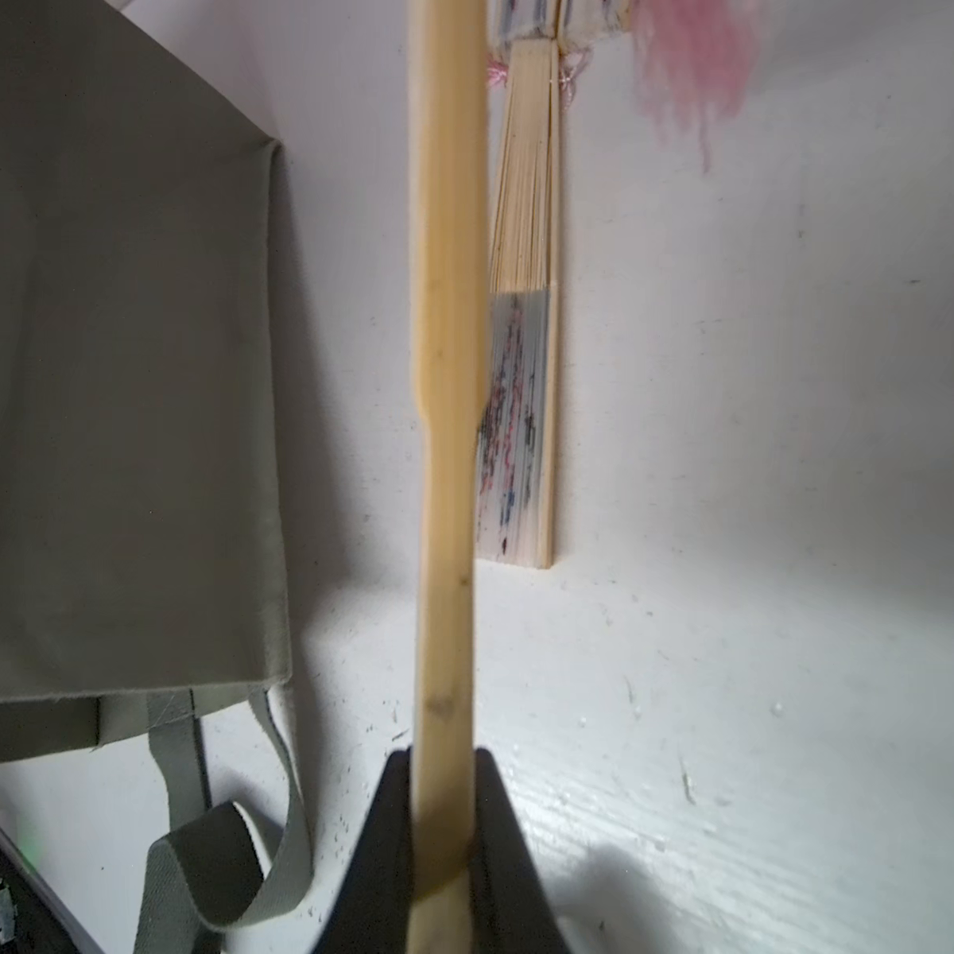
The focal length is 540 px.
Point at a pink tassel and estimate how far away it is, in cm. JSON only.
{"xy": [694, 37], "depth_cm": 20.2}
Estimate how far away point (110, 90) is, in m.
0.250
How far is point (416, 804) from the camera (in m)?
0.072
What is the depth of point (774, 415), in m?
0.176
